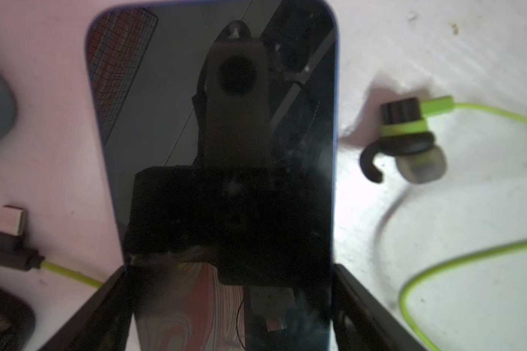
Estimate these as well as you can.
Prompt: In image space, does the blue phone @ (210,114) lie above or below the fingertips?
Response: above

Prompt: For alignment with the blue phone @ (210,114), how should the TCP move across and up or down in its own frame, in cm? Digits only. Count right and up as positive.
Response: [-0.6, 6.1]

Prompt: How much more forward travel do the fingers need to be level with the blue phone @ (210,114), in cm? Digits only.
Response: 0.8

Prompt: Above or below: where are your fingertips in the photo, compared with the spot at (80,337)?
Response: above

